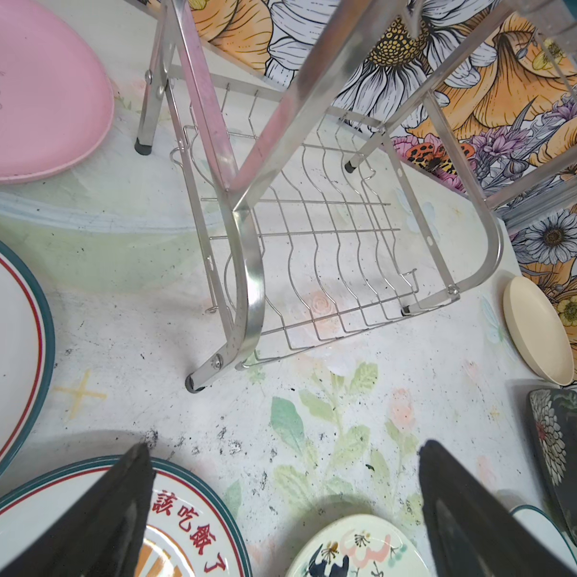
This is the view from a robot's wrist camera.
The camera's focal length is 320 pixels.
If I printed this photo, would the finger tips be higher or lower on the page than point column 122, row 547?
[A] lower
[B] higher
B
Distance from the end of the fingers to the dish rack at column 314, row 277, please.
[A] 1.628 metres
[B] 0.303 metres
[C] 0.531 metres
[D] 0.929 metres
B
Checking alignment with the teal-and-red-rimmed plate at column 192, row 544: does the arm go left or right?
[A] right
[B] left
B
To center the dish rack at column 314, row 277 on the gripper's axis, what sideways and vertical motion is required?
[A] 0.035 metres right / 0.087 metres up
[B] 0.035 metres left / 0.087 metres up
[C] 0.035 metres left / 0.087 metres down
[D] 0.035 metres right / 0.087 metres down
D
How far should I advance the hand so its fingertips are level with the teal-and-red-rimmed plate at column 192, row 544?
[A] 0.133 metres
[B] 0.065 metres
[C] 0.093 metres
B
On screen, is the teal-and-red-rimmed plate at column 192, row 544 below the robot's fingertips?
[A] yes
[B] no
A
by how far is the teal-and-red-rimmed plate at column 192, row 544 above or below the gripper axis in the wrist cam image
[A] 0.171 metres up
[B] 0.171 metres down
B
